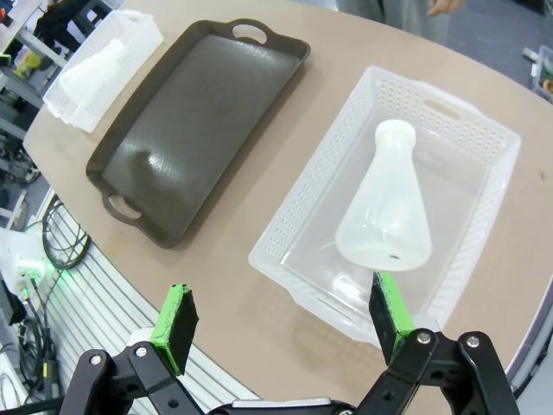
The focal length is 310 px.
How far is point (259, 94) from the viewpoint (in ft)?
1.55

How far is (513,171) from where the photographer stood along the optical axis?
0.34 meters

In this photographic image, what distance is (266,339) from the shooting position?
1.258 ft

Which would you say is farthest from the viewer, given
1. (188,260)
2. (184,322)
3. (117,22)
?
(117,22)

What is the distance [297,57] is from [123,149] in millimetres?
355

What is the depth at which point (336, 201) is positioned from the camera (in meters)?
0.40

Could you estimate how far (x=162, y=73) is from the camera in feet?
1.77

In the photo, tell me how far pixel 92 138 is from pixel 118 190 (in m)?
0.18

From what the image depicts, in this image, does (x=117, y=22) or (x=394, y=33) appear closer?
(x=394, y=33)

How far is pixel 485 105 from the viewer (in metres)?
0.37

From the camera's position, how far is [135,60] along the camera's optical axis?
1.851ft

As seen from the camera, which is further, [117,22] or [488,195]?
[117,22]

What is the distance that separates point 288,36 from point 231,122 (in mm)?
174

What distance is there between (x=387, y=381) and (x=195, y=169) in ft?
1.45

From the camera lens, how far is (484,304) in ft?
1.04

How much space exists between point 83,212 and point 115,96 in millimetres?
257

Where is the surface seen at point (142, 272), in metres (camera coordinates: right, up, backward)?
(-0.212, -0.092, -0.457)

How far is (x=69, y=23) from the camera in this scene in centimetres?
195.0

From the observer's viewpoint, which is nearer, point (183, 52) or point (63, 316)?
point (183, 52)

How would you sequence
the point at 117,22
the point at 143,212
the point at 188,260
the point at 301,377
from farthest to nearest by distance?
the point at 117,22, the point at 143,212, the point at 188,260, the point at 301,377

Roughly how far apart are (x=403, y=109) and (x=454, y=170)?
0.11 m

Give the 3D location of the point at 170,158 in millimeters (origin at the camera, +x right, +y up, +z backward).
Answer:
(-174, 92, -489)

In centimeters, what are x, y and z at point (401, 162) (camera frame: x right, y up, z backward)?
(14.1, 5.9, -33.2)
